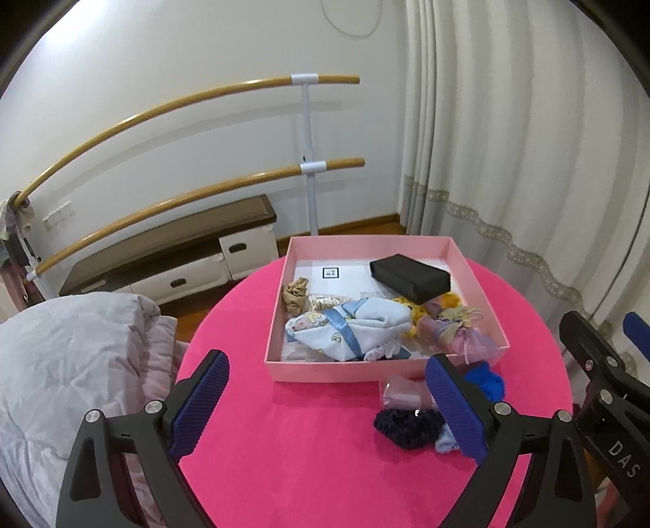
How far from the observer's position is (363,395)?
319 millimetres

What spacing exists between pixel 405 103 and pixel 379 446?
1946 millimetres

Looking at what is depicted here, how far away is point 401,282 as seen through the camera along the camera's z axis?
1.255 ft

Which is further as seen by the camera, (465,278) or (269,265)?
(269,265)

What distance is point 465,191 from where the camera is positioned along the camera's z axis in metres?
1.202

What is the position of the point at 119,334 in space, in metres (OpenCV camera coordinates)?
(-0.500, 0.118, 0.468)

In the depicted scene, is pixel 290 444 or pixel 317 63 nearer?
pixel 290 444

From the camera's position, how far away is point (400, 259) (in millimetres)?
437

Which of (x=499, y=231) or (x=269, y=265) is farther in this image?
(x=499, y=231)

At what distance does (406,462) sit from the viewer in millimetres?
248

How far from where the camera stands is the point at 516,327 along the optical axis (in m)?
0.374

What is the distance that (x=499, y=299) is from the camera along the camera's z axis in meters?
0.429

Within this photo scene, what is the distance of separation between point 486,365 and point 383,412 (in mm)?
133

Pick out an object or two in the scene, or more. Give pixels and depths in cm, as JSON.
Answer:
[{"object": "pink box", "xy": [345, 368], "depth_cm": 30.5}, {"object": "round pink table", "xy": [309, 459], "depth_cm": 26.0}, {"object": "beige scrunchie", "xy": [295, 293], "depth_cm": 41.2}, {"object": "blue ribbon", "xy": [346, 330], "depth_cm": 31.8}]

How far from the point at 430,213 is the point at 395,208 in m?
0.527

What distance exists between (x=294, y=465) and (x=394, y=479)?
0.393ft

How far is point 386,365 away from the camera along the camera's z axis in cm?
29.7

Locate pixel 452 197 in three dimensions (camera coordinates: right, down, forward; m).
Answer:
(0.701, -0.492, 1.270)
